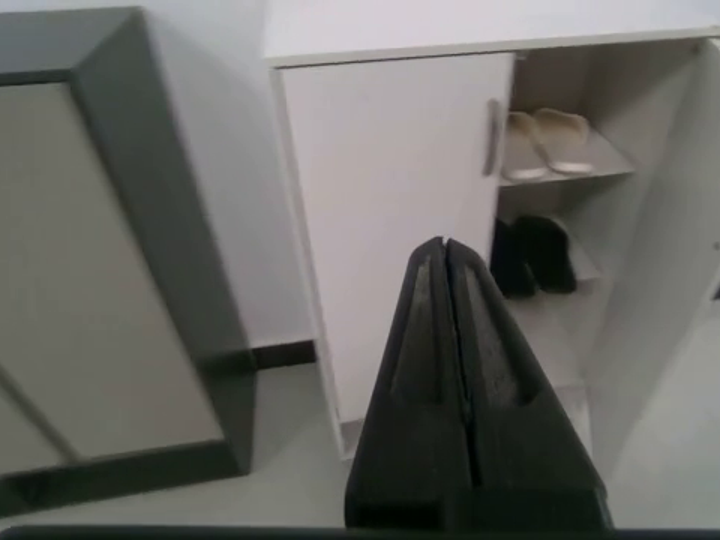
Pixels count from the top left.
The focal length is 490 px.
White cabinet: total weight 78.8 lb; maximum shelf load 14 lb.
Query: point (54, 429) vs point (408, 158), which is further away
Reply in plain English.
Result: From the camera's viewpoint, the farther of point (54, 429) and point (408, 158) is point (54, 429).
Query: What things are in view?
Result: A white cabinet with shoes inside, a gray cabinet, a wall, the floor and a black gripper are in view.
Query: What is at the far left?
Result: A gray cabinet
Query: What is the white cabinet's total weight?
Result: The white cabinet's total weight is 78.8 lb.
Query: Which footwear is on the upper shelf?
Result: The light-colored pair
